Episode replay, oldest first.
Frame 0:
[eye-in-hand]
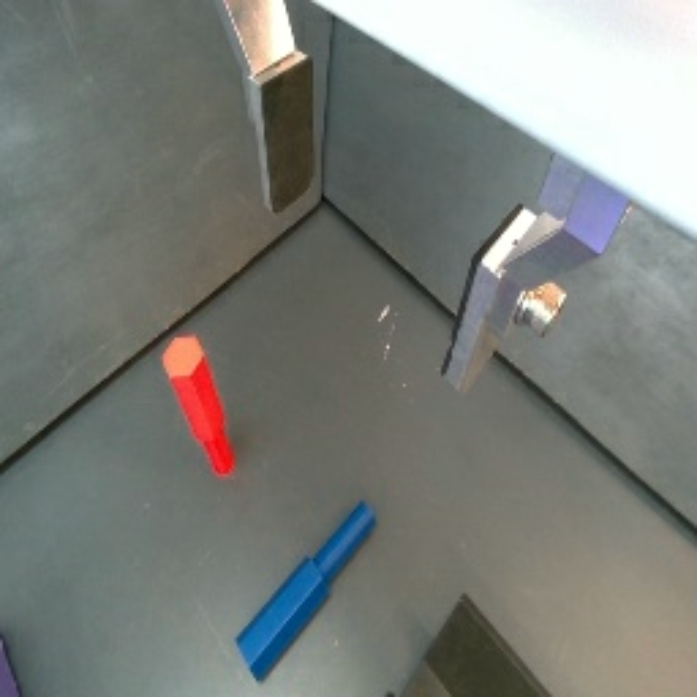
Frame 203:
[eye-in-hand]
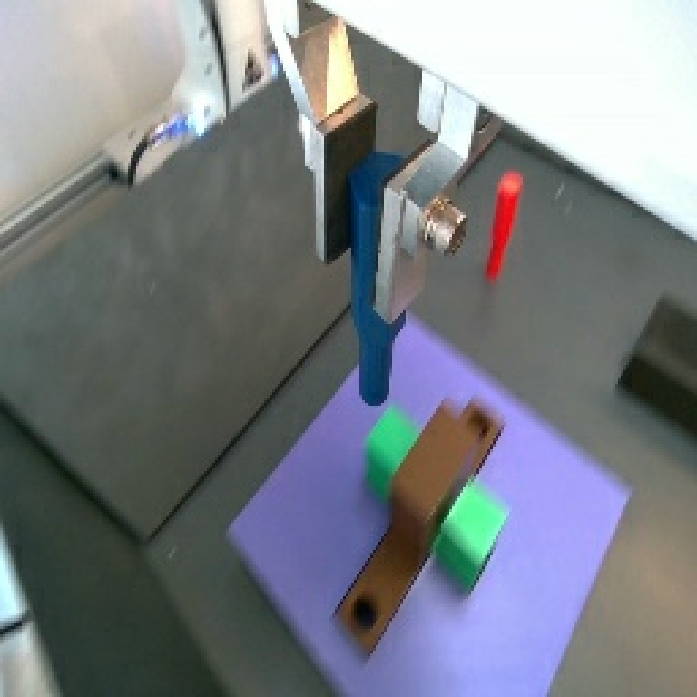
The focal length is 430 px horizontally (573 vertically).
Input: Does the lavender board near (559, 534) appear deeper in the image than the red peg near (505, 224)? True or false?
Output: false
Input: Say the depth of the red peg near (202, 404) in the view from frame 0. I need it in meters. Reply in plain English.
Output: That's 0.245 m.
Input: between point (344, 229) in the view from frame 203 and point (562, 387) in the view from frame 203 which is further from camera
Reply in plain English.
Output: point (562, 387) in the view from frame 203
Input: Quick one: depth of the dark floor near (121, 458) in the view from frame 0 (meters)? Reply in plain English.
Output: About 0.313 m from the camera.
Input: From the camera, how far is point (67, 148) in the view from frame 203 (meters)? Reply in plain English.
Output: About 0.776 m.
